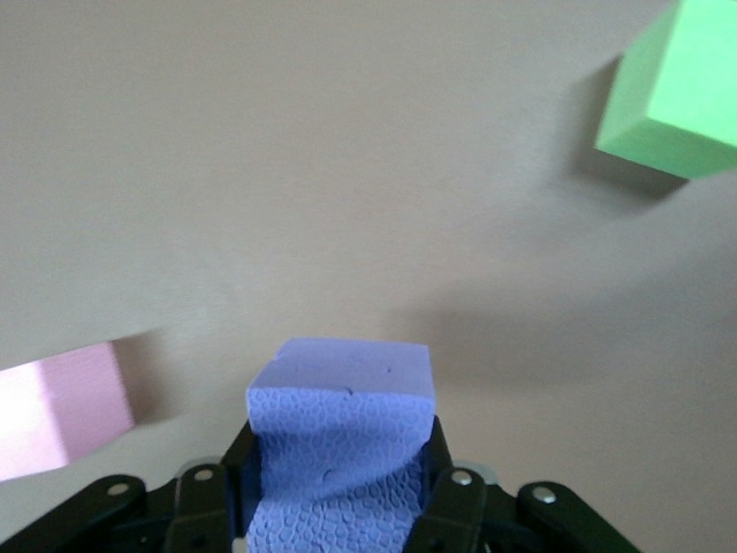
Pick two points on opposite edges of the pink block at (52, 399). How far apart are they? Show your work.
Real size ≈ 5.8 cm
Opposite edges: (41, 359), (70, 461)
Apparent size = √((70 − 41)² + (461 − 359)²) = 106 px
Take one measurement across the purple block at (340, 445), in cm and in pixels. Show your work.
Real size ≈ 4.8 cm
Opposite edges: (261, 445), (423, 445)
Apparent size = 423 − 261 = 162 px
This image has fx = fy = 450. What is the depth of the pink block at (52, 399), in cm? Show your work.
Distance = focal length × real size ÷ apparent size = 450 × 5.8 ÷ 106 = 24.6 cm
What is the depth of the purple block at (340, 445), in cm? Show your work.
Distance = focal length × real size ÷ apparent size = 450 × 4.8 ÷ 162 = 13.3 cm
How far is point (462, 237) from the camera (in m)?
0.269
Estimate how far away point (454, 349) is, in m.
0.273
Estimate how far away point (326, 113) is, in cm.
27.2
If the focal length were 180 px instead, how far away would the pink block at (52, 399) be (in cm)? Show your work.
Distance = focal length × real size ÷ apparent size = 180 × 5.8 ÷ 106 = 9.8 cm
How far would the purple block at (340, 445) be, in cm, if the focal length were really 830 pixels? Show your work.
Distance = focal length × real size ÷ apparent size = 830 × 4.8 ÷ 162 = 24.6 cm
